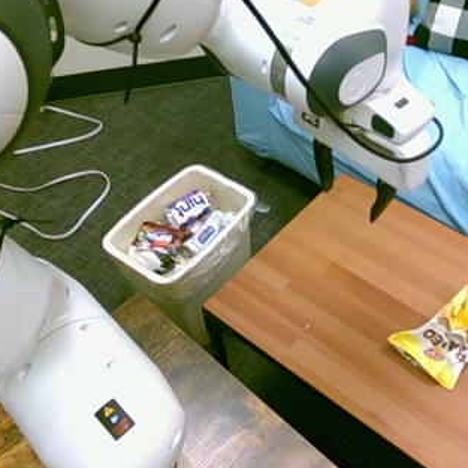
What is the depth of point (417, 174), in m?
0.698
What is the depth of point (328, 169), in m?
0.823
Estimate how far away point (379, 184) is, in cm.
75.8
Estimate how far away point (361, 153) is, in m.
0.740
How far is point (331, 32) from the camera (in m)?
0.552
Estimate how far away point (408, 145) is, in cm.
66.8
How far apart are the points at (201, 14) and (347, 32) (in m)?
0.217
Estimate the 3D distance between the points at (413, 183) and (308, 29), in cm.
23.7
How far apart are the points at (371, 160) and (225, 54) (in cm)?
23.2
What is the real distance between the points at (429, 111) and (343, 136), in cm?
12.2
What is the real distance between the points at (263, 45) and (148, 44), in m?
0.216
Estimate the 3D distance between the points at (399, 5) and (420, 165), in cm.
18.8
